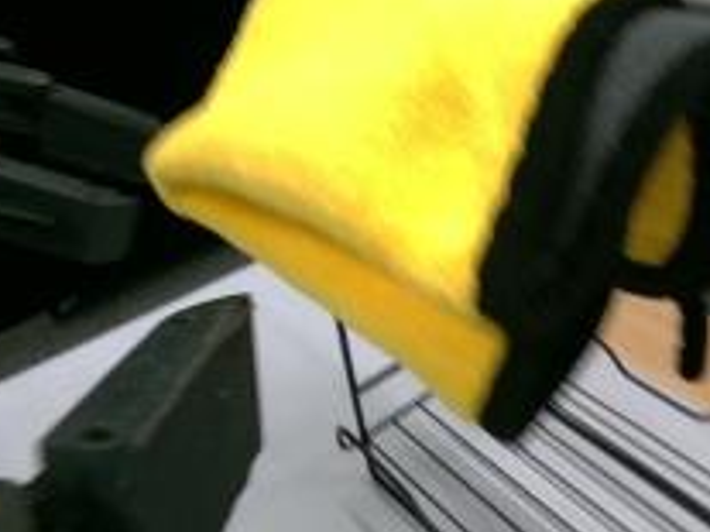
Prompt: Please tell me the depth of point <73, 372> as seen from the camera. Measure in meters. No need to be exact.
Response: The camera is 0.53 m from point <73, 372>.

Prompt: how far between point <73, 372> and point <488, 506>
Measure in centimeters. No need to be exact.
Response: Approximately 30 cm.

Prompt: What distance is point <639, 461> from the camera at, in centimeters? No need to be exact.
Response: 39 cm or so.

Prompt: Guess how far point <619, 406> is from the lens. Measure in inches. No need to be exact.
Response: Estimated at 17 in.

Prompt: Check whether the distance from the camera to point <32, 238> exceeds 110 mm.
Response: Yes

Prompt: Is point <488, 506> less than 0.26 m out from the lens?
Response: No

